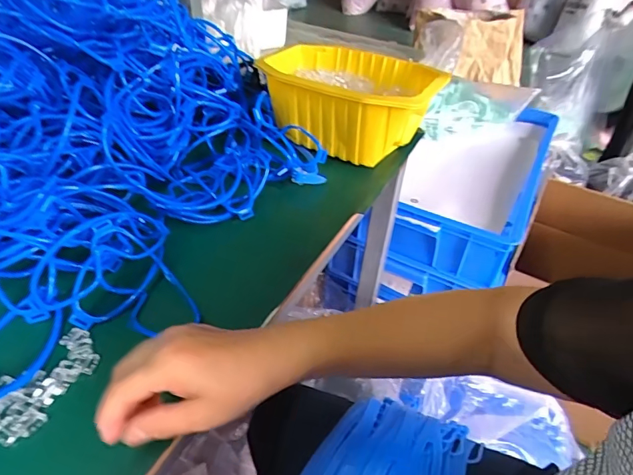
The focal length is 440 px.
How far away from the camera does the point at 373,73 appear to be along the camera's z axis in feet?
2.343

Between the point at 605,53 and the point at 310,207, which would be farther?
the point at 605,53

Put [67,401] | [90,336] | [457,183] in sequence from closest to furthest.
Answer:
[67,401], [90,336], [457,183]

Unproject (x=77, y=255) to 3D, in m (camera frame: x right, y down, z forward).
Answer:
(-0.239, 0.018, 0.441)

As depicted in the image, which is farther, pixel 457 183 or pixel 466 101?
pixel 457 183

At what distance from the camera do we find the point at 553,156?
157.9 cm

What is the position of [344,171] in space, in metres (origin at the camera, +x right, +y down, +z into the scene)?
(0.041, -0.096, 0.638)

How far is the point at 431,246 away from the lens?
0.910 meters

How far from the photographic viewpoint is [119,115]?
535 mm

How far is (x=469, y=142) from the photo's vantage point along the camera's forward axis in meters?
1.209

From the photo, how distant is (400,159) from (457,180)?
0.742 m

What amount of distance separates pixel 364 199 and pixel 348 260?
466mm

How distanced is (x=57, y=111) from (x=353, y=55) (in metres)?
0.427

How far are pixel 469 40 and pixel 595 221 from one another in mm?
706

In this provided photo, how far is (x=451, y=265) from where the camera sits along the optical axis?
0.918m

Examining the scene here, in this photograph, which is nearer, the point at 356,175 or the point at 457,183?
the point at 356,175

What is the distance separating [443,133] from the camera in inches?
45.59

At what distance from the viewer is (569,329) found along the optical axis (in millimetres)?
297

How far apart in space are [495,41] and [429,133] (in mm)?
621

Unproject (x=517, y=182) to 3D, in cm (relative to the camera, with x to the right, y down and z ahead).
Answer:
(61.8, -17.0, 135.9)

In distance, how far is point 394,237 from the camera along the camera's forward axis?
95.0 cm

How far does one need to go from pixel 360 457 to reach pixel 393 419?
2.56 inches

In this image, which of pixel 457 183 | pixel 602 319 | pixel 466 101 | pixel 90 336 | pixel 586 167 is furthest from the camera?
pixel 586 167
